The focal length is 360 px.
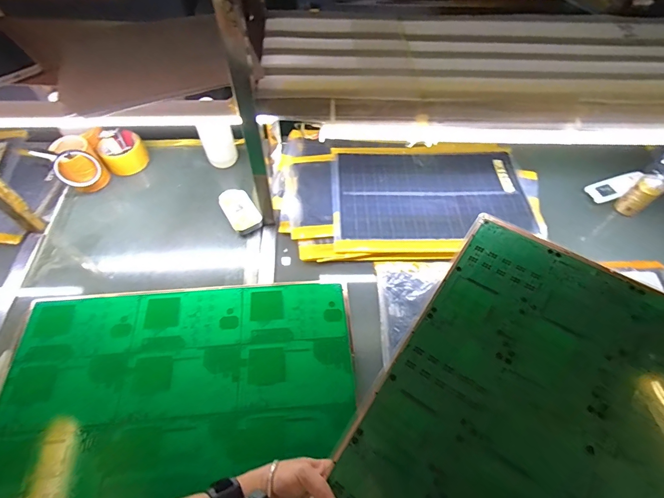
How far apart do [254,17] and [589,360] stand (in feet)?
2.617

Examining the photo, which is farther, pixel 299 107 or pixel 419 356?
pixel 299 107

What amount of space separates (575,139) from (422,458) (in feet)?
1.830

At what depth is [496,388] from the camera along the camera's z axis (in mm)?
469

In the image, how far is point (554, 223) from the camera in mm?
1004

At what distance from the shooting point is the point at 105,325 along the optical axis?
25.48 inches

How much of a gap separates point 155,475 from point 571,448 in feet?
1.907

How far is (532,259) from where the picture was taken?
1.830ft

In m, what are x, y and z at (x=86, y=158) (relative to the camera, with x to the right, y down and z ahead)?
(-0.508, -0.188, 0.739)

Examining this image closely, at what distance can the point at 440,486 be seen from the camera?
0.427m

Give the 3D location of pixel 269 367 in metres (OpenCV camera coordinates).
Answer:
(-0.111, 0.211, 0.635)

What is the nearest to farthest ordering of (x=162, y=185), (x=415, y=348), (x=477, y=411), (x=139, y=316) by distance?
(x=477, y=411) → (x=415, y=348) → (x=139, y=316) → (x=162, y=185)

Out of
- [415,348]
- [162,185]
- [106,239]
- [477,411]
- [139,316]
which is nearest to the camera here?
[477,411]

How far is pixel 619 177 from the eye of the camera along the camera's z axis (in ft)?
2.899

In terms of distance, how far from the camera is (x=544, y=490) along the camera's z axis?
1.352 feet

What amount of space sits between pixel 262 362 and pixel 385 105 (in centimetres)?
48.3

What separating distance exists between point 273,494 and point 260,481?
0.024 m

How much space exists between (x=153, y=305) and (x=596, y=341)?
73.0cm

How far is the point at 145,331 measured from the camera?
648 millimetres

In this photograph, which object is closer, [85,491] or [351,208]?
[85,491]

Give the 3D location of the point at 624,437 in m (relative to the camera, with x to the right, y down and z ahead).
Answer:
(0.353, 0.228, 0.430)

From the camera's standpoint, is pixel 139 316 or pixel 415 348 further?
pixel 139 316

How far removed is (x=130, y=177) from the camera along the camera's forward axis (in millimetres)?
830
